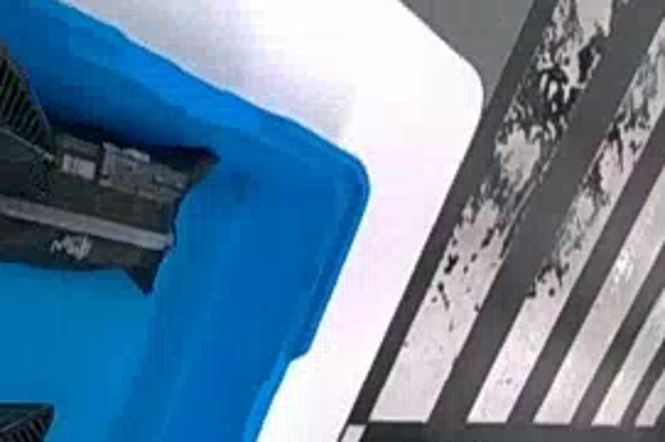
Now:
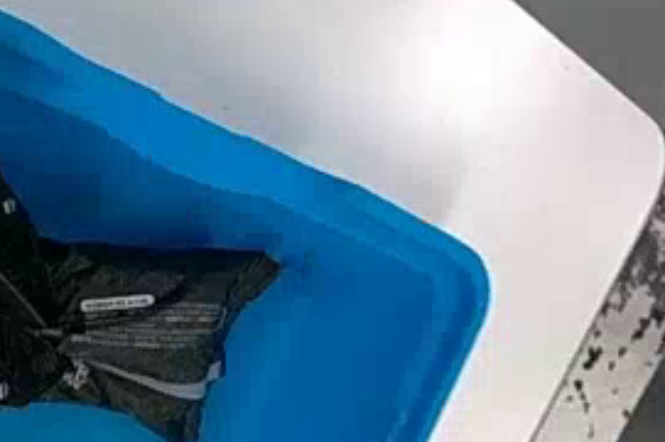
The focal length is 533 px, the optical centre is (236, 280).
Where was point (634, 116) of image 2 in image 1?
[461, 66]
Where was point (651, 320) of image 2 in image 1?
[495, 229]
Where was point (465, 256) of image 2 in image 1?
[355, 164]
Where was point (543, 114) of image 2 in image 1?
[402, 66]
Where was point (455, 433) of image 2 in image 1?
[348, 299]
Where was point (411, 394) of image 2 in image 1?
[324, 255]
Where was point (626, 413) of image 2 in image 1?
[477, 308]
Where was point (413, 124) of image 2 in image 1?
[316, 75]
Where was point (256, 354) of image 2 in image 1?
[216, 244]
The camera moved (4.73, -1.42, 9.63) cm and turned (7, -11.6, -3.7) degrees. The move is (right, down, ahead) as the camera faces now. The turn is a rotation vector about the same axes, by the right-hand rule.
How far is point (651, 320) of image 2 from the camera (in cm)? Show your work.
Same point in image 1: (495, 229)
Lens distortion: small
Without the rotation = (495, 229) rotated by (-7, 11.6, 3.7) degrees = (645, 315)
Parallax in x = 645 − 651 = -6 px, too small to triangulate
Estimated depth ≈ 162.9 cm
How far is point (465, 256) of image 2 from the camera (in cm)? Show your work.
Same point in image 1: (355, 164)
Lens distortion: small
Without the rotation = (355, 164) rotated by (-7, 11.6, 3.7) degrees = (478, 237)
Parallax in y = 237 − 256 = -19 px
Pixels from centre = 237 − 280 = -43 px
Depth = (focal length × move down − pixels from centre × move ahead) / parallax = (533 × (-1.42) − (-43) × 9.63) / (-19) = (-756.86 − (-414.09)) / (-19) = -342.77 / (-19) = 18.0 cm
